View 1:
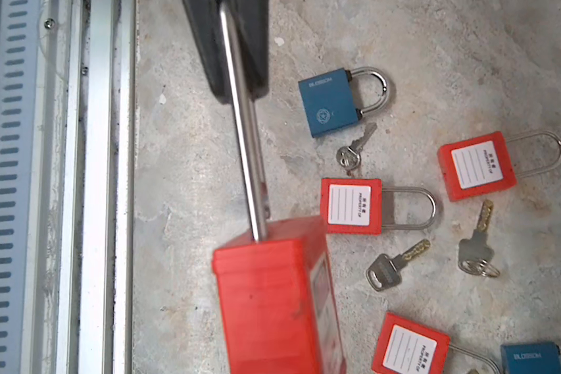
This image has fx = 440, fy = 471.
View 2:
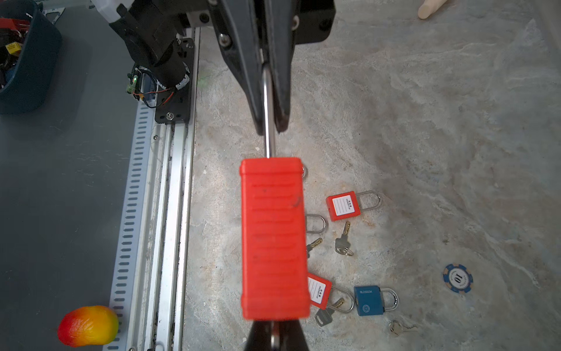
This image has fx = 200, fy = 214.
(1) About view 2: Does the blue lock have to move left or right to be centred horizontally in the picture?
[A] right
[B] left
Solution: [B]
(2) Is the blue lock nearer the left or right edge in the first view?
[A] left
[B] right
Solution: [B]
